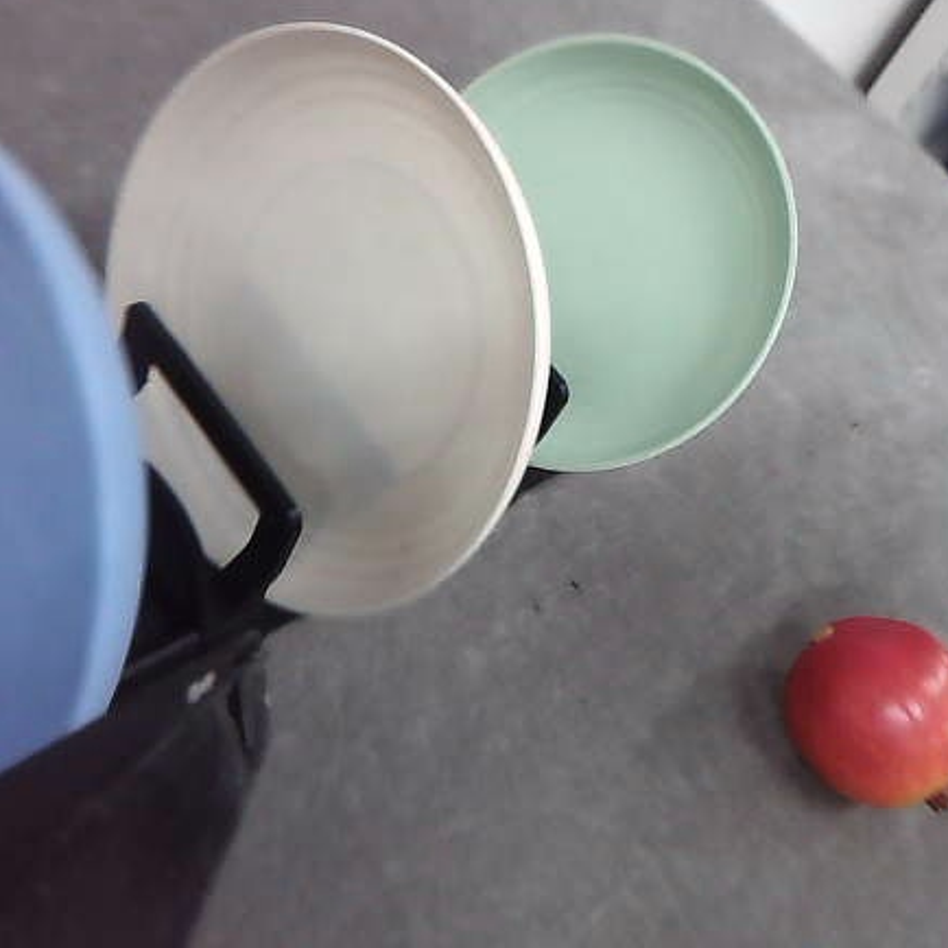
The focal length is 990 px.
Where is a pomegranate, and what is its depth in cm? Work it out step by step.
Position in the image: (881, 706)
Endpoints: (878, 807), (885, 617)
Apparent span = √((885 − 878)² + (807 − 617)²) = 190 px
Actual span ≈ 8.8 cm
Depth = focal length × actual span ÷ apparent span = 990 × 8.8 ÷ 190 = 45.9 cm
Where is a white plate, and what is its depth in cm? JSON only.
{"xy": [330, 313], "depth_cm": 39.6}
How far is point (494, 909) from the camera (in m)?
0.39
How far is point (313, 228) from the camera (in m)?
0.39
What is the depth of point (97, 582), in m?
0.26
